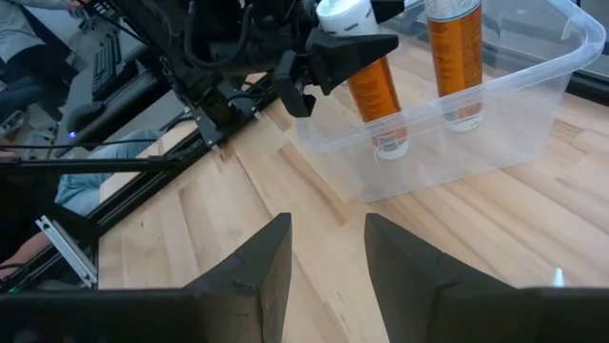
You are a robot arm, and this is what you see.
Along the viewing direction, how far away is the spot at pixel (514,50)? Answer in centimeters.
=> ~35 centimeters
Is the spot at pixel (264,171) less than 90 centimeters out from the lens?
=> yes
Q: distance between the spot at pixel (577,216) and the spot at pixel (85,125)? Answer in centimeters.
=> ~104 centimeters
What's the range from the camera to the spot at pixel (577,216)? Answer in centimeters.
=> ~29 centimeters
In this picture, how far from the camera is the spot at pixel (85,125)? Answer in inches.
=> ~33 inches
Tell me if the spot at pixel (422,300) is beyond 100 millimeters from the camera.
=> no
